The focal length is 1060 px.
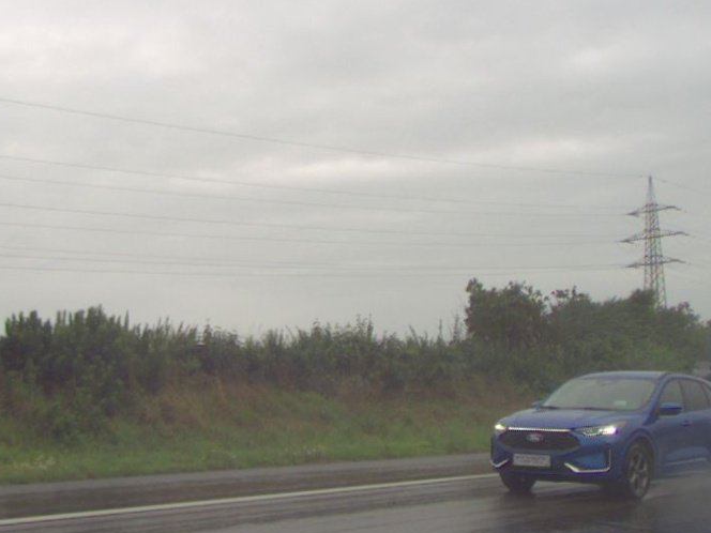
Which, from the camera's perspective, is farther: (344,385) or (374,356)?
(374,356)

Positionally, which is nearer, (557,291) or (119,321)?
(119,321)

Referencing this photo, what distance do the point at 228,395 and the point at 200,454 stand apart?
14.9 ft

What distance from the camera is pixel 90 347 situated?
2164 centimetres

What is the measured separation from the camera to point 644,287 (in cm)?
4367

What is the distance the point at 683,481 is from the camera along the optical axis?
14.9 metres

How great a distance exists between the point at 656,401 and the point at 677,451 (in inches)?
29.2

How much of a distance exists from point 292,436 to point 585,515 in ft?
39.2

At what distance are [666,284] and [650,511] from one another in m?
32.8

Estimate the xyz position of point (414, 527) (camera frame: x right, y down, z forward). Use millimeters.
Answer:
(571, 2451, 10448)

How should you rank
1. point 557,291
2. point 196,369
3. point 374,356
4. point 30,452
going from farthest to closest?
point 557,291, point 374,356, point 196,369, point 30,452

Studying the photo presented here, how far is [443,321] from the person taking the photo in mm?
32468

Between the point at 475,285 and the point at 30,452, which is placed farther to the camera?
the point at 475,285

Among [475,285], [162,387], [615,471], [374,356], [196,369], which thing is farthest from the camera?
[475,285]

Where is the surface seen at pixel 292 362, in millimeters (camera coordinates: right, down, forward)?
(-1602, 2341, 27160)

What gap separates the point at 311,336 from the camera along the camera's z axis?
92.1ft

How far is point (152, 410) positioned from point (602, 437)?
34.4ft

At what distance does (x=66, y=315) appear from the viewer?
75.7 feet

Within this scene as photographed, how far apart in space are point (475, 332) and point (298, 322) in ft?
25.0

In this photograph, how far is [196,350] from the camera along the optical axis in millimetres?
24869

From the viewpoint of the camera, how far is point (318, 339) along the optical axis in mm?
27993

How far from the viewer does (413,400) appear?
93.0ft

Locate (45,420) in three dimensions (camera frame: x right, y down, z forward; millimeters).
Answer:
(-5755, 2738, 19103)
